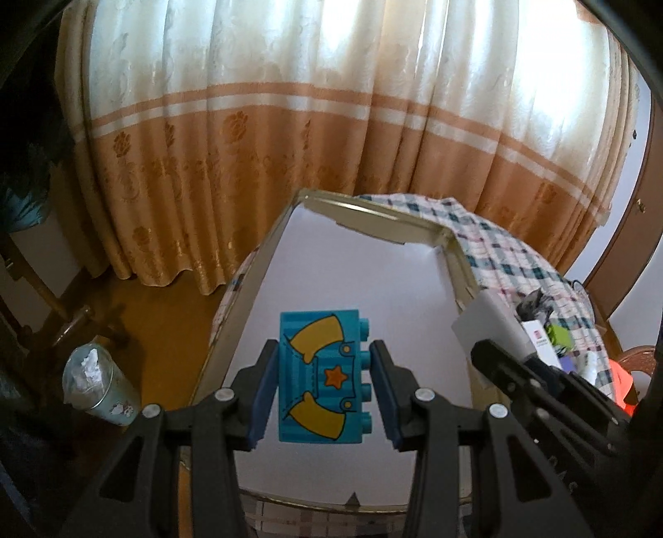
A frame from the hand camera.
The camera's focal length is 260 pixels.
For this photo, is pixel (526, 254) or the shallow white-bottomed cardboard tray at (356, 265) closer to the camera?
Answer: The shallow white-bottomed cardboard tray at (356, 265).
Could you figure out which of pixel (374, 318) and the teal toy brick at (321, 383) is farther away?
Answer: I think pixel (374, 318).
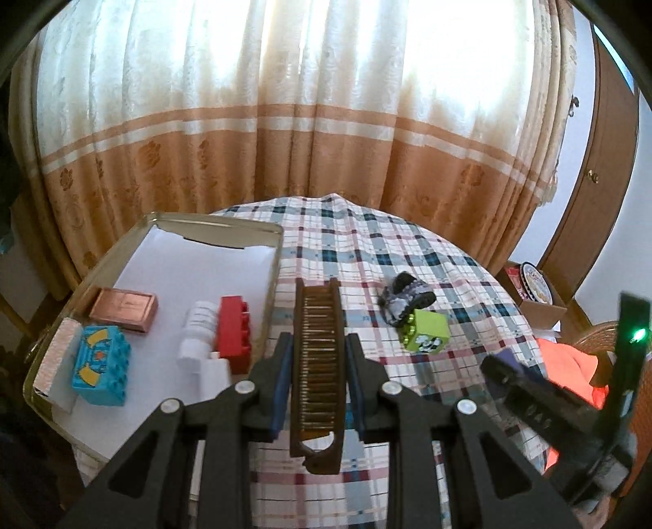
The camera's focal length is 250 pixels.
For this photo, is the copper box at (124, 303) or the brown comb at (320, 366) closer to the camera?
Answer: The brown comb.
Could you figure out which of the gold tin at (274, 281) and pixel (386, 411) is farther away?
Answer: I think the gold tin at (274, 281).
